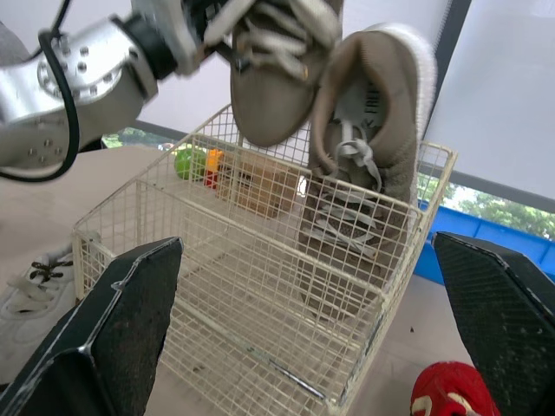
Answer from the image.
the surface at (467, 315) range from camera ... 8 cm.
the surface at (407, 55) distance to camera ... 21 cm.
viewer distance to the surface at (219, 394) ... 26 cm.
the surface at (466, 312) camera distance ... 8 cm.
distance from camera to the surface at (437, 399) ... 24 cm.
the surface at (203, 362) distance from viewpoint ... 28 cm.
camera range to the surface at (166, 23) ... 21 cm.
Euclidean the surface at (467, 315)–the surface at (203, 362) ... 25 cm.
